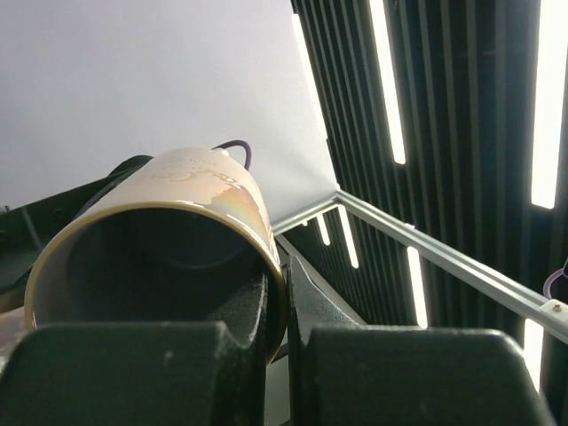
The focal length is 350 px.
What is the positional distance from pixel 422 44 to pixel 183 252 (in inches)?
79.44

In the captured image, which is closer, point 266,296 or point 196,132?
point 266,296

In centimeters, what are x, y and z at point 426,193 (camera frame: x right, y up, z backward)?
(89.8, 13.9, -220.1)

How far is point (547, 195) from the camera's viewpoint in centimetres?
126.0

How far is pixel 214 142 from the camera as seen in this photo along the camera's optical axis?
0.833 meters

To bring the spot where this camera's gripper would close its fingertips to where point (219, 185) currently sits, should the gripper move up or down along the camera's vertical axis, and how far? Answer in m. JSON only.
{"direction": "up", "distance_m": 0.030}

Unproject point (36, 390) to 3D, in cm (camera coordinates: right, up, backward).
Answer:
(-2.2, -1.5, -3.0)

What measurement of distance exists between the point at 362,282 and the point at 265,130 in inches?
120.73

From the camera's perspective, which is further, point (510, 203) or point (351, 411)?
point (510, 203)

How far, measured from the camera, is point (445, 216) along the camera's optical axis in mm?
2150

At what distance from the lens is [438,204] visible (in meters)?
2.140

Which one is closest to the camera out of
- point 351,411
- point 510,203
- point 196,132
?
point 351,411

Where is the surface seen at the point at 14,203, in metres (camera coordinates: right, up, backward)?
(-0.564, 0.024, -0.719)

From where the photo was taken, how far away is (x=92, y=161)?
746 millimetres

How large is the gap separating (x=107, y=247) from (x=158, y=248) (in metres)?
0.033

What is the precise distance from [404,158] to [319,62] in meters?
1.150

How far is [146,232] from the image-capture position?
7.30 inches

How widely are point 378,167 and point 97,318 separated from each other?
8.555ft

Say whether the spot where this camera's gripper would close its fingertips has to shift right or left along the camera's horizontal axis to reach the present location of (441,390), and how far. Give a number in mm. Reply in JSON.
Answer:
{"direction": "right", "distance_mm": 17}

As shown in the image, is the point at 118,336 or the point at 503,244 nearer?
the point at 118,336

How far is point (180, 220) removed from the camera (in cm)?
19.1

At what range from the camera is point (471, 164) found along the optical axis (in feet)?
6.058

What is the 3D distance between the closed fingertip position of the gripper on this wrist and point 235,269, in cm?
4.8

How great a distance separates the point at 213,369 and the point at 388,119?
2498 mm

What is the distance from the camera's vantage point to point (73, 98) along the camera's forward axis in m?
0.690

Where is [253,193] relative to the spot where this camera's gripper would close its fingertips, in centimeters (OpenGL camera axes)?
(-1.1, 2.8, -0.9)

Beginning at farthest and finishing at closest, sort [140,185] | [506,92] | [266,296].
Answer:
[506,92]
[140,185]
[266,296]
